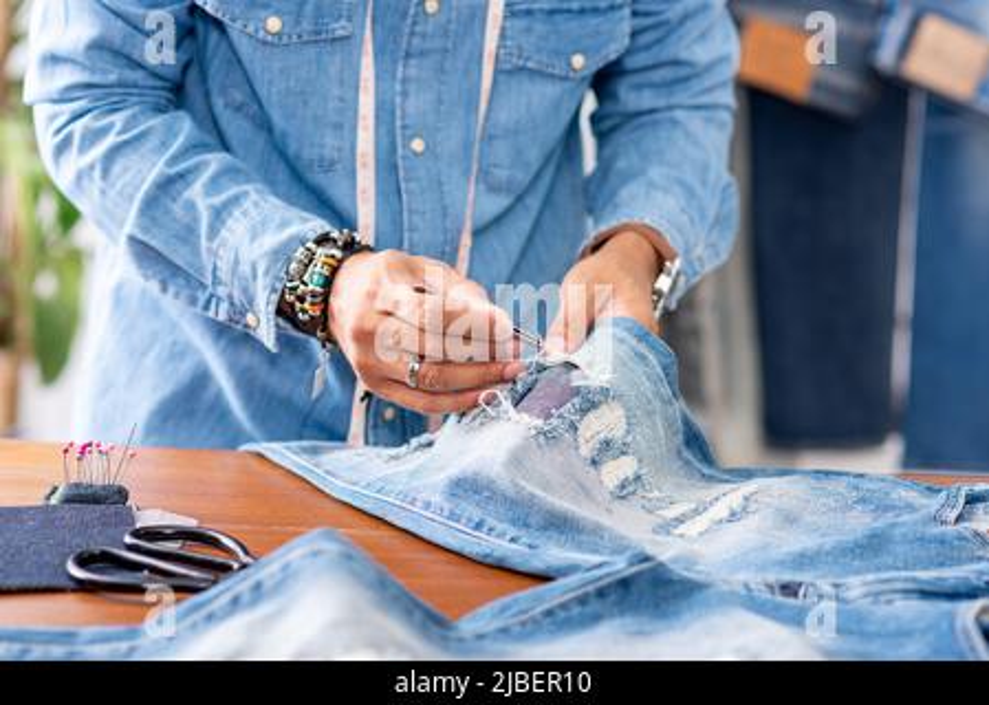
Which is further into the scene, the small scissors at pixel <161, 560> or the black beaded bracelet at pixel <316, 283>? Answer: the black beaded bracelet
What's the depth to the wristwatch at pixel <666, 287>, in cm? Answer: roughly 164cm
